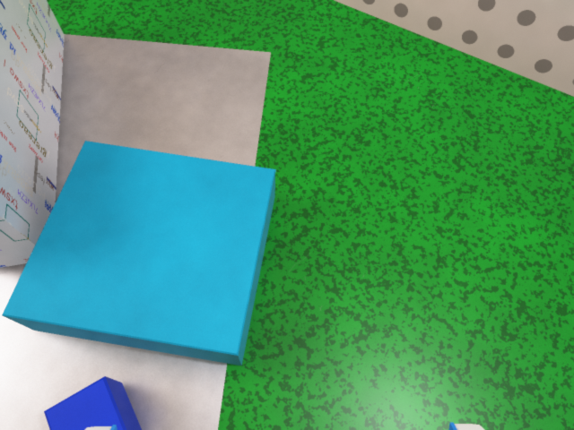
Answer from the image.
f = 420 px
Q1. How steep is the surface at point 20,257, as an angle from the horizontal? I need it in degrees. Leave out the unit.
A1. 90

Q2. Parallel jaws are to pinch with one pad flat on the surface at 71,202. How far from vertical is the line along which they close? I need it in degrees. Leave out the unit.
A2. 0

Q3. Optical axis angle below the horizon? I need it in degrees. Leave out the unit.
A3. 62

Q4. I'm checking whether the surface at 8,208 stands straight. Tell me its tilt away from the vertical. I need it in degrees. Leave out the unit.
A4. 0

